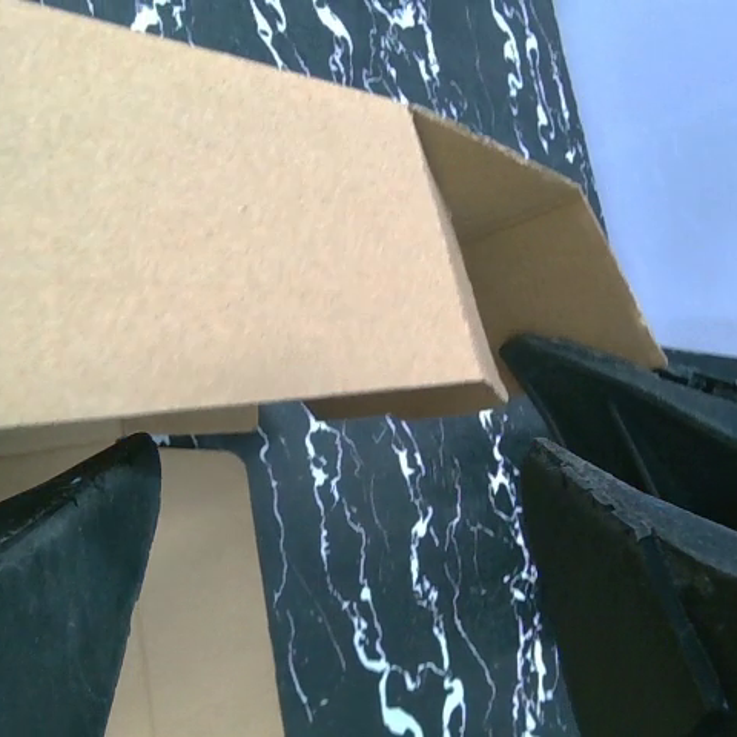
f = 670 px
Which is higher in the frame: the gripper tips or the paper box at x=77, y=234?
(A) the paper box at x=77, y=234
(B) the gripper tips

(A) the paper box at x=77, y=234

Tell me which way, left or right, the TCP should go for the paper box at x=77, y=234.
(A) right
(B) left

(B) left

